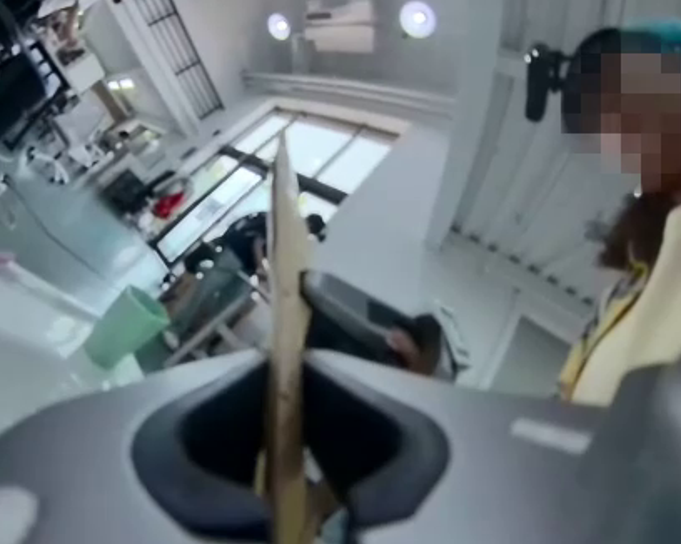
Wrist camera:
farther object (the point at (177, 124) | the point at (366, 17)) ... the point at (177, 124)
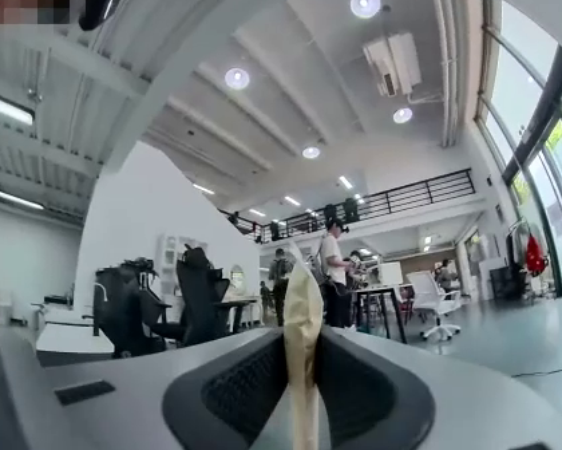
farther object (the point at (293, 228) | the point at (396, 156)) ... the point at (293, 228)
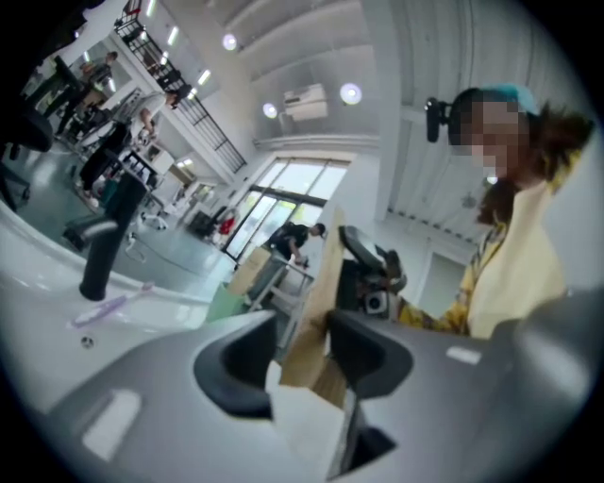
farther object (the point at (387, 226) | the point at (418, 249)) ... the point at (387, 226)
